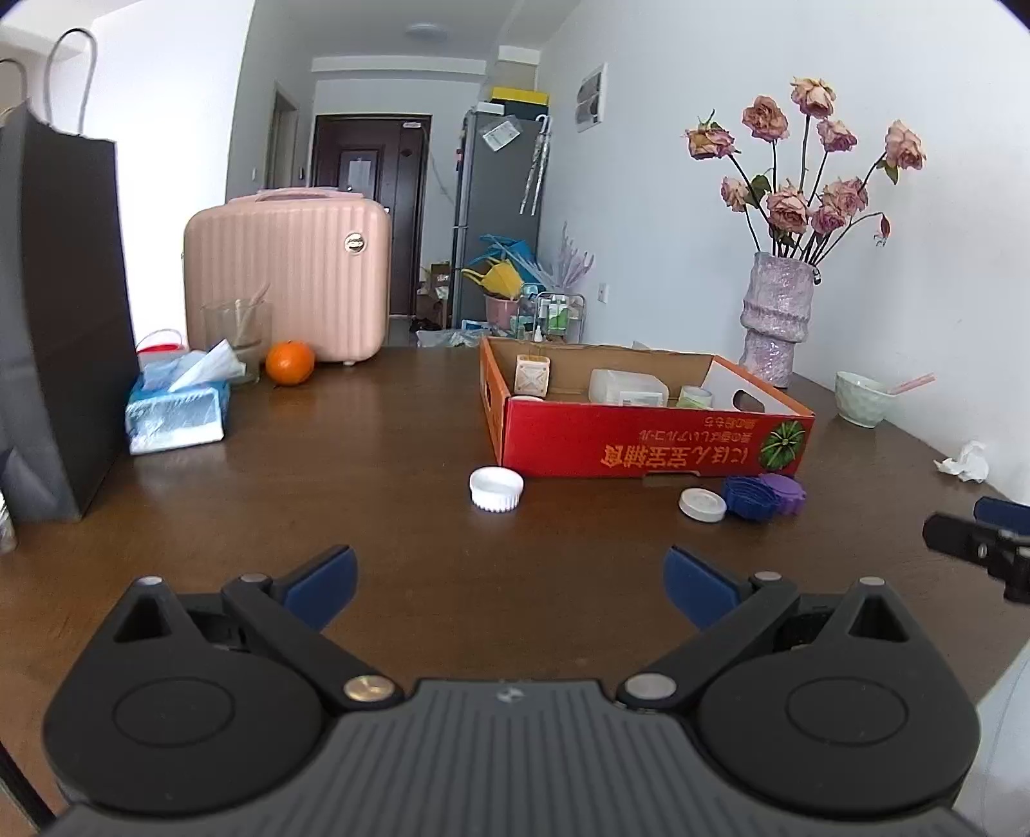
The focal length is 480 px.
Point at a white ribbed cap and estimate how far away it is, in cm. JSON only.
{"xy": [496, 490], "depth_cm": 35.4}
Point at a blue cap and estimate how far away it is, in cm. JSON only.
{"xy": [750, 496], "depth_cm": 36.8}
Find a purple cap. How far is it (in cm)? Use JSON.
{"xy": [783, 493], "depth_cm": 38.1}
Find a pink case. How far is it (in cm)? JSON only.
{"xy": [287, 277], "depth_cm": 56.7}
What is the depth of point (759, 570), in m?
0.304
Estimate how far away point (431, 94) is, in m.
3.856
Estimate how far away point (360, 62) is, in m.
3.349
